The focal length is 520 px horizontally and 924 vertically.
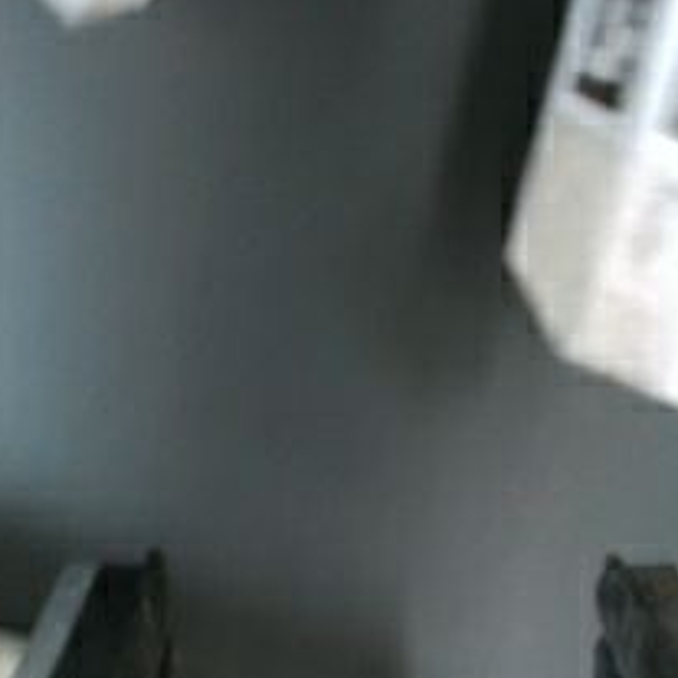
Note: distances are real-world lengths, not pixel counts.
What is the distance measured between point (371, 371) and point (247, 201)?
0.111 feet

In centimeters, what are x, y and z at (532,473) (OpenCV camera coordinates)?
(4.5, 1.8, 12.0)

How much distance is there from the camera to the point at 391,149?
105mm

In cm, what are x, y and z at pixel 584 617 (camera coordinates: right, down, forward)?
(6.1, 3.9, 12.9)

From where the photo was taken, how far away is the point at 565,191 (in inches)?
3.47

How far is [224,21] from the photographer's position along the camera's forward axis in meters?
0.100

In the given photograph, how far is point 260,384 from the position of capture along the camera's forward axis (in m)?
0.115

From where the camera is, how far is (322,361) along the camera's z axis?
11.4 cm

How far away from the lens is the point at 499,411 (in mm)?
117

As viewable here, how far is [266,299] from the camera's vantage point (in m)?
0.111

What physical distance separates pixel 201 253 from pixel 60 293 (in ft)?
0.098

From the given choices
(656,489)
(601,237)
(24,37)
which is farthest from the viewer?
(656,489)

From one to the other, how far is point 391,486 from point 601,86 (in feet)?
0.210

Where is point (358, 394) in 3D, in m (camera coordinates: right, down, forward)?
(0.004, 0.007, 0.116)

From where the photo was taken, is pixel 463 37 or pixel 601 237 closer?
pixel 601 237

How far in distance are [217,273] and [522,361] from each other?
6.7 cm

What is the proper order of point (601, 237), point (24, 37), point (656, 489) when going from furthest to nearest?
point (656, 489) > point (24, 37) > point (601, 237)

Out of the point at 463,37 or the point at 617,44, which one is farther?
the point at 463,37

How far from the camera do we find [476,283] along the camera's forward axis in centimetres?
11.1

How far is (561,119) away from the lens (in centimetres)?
9.3

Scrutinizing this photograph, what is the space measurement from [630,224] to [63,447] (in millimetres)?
114

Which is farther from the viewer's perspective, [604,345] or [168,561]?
[168,561]
